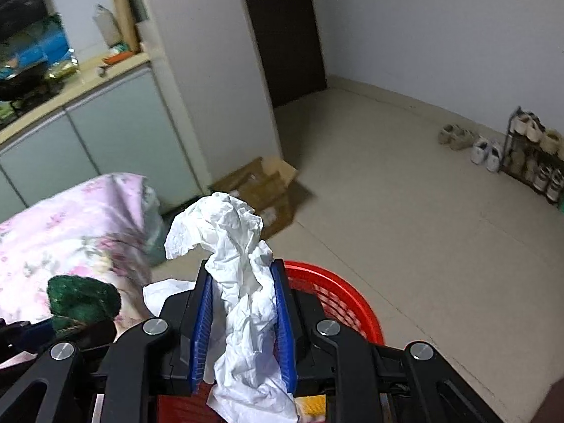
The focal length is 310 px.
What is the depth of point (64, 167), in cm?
111.0
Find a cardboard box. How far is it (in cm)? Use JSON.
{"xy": [263, 182], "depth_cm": 110.9}
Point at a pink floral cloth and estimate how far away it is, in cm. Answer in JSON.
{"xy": [88, 229], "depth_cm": 40.2}
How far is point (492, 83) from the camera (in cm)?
112.2
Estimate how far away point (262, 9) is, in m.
1.795
